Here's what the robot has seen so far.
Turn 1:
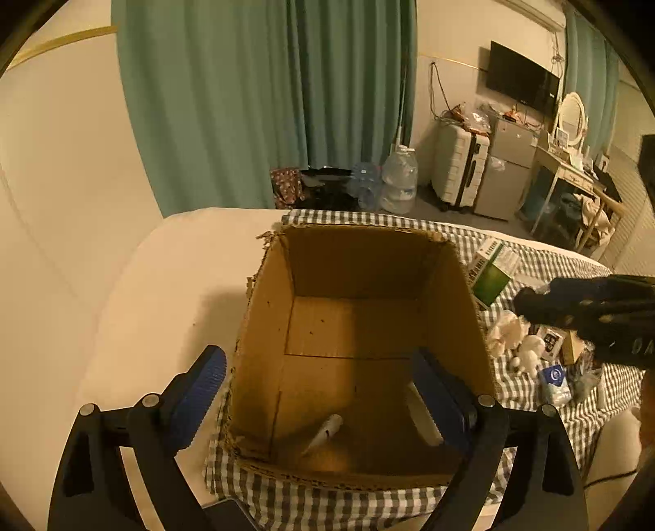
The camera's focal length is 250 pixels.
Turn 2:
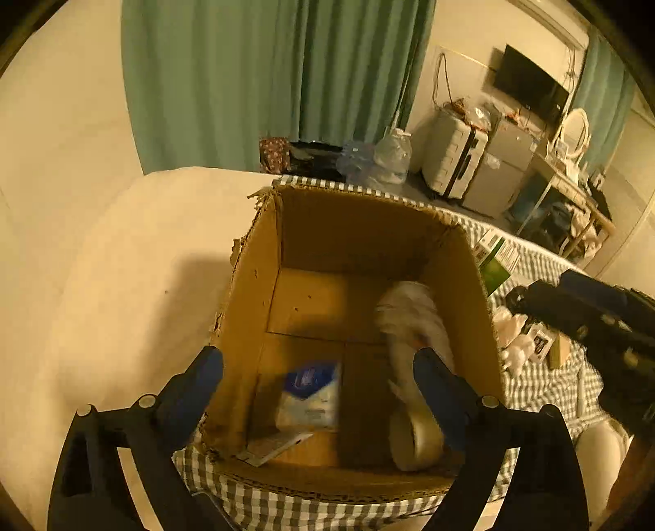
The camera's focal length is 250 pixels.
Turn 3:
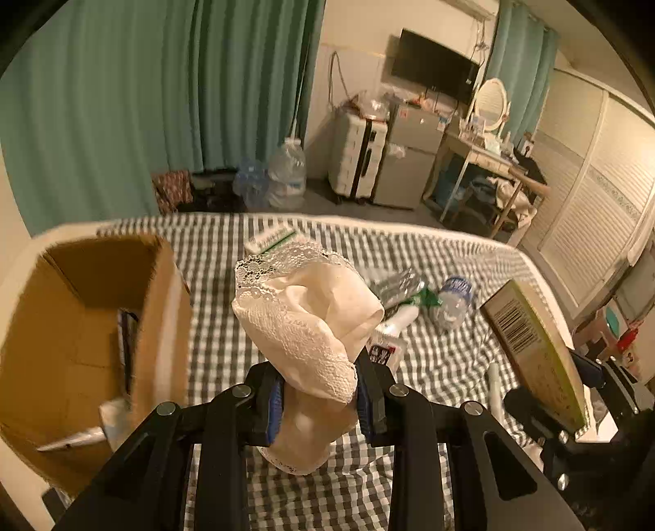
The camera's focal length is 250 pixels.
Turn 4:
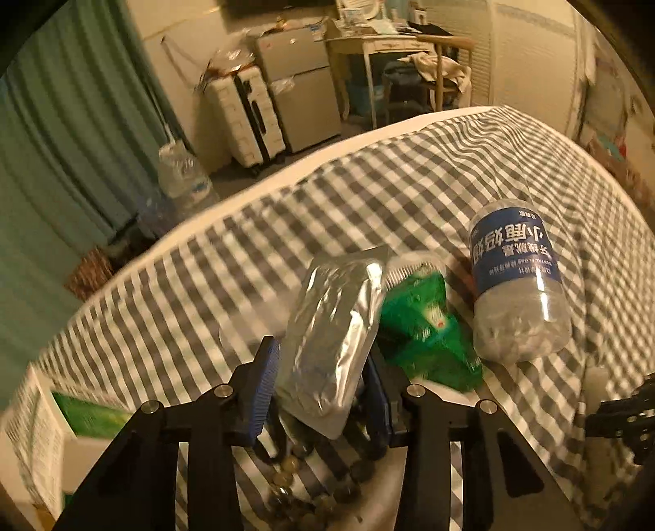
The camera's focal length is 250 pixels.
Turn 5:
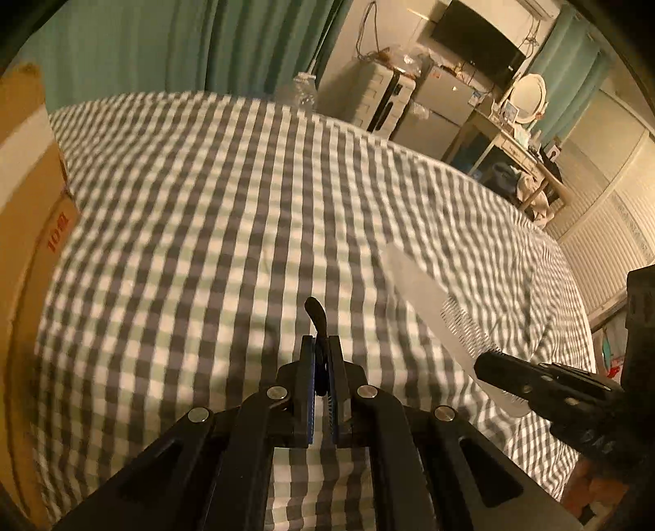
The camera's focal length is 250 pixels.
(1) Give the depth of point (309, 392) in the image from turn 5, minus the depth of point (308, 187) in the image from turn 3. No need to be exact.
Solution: -175 cm
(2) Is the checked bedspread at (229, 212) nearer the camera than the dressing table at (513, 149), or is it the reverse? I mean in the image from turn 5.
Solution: The checked bedspread
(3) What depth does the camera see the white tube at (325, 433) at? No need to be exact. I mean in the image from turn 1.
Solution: About 24 cm
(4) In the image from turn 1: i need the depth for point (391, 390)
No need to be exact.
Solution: About 28 cm
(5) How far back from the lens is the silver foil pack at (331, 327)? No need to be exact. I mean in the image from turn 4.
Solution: About 9 cm
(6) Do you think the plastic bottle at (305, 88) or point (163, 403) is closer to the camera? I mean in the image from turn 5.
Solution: Point (163, 403)
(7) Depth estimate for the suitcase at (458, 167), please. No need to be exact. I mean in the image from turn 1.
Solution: About 144 cm
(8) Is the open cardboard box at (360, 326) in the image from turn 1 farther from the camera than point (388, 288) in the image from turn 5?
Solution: Yes
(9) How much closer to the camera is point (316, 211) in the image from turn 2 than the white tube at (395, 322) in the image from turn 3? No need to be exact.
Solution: 6 cm
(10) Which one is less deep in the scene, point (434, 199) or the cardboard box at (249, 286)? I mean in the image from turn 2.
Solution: The cardboard box at (249, 286)
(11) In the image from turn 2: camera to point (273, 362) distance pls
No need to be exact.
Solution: About 26 cm
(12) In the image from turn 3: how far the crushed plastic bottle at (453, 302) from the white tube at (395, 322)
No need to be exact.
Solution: About 10 cm
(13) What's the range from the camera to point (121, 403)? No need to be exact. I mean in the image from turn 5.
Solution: About 8 cm
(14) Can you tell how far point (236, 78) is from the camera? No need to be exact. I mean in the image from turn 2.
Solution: About 75 cm
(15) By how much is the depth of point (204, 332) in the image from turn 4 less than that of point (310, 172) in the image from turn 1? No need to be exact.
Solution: 190 cm
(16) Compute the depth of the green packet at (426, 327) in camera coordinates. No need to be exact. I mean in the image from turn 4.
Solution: About 10 cm
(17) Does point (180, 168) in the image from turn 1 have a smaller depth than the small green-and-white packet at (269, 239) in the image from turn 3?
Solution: No
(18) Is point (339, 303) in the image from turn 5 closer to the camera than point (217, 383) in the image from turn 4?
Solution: No
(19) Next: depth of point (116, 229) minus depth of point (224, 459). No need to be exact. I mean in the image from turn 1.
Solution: About 16 cm
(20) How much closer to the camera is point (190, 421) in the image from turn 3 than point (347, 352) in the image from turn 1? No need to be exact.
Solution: 27 cm
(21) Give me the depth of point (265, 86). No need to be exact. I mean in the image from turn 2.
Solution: About 115 cm
